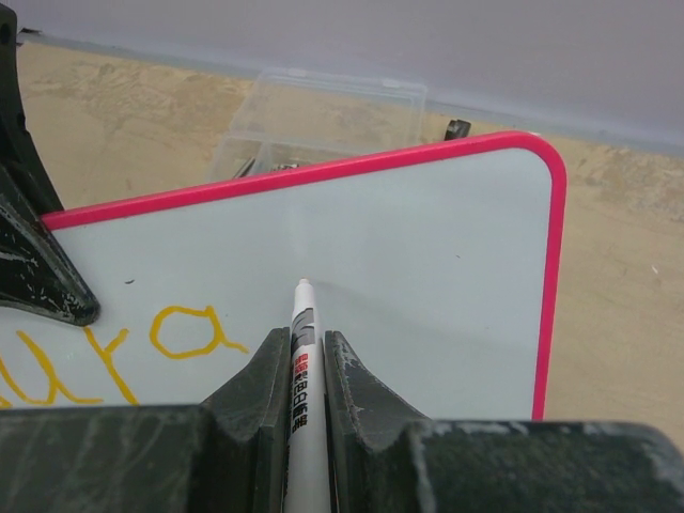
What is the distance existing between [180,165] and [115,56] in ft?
0.776

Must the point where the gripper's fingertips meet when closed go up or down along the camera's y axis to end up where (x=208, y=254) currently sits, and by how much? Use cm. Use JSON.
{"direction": "up", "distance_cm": 2.9}

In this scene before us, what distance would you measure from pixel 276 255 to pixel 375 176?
0.051 metres

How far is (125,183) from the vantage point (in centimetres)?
50.5

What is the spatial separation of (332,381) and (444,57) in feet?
1.616

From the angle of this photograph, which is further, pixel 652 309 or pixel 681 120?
pixel 681 120

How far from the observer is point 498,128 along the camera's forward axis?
527 mm

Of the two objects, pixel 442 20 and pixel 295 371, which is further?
pixel 442 20

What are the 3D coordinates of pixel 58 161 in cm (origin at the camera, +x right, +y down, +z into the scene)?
(-33.4, -11.1, 52.5)

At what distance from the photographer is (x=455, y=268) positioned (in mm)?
209

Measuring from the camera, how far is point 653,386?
15.18 inches

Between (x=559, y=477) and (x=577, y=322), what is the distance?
42.7 centimetres

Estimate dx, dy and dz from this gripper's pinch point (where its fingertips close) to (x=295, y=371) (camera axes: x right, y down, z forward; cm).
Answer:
(-0.2, 0.2, -2.6)

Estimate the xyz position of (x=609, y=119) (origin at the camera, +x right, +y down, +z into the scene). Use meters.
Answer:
(0.288, -0.148, 0.515)

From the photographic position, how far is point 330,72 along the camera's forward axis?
575 millimetres

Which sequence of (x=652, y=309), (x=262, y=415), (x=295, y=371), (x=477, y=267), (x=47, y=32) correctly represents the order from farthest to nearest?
(x=47, y=32) → (x=652, y=309) → (x=477, y=267) → (x=295, y=371) → (x=262, y=415)

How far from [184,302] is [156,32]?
543 mm

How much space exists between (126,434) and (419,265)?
180 mm

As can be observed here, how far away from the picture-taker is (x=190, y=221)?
0.599ft

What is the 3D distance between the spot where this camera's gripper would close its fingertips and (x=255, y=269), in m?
0.057

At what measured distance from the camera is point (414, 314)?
21.5 centimetres

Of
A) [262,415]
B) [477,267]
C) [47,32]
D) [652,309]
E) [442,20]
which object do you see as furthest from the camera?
[47,32]

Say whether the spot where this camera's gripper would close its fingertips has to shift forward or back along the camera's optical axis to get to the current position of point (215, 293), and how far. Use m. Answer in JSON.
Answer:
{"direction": "forward", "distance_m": 0.049}

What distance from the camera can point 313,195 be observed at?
0.601 feet

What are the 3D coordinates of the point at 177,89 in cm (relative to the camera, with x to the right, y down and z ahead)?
(-20.8, -21.2, 57.7)

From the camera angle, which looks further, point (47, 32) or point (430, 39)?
point (47, 32)

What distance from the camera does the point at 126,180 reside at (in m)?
0.506
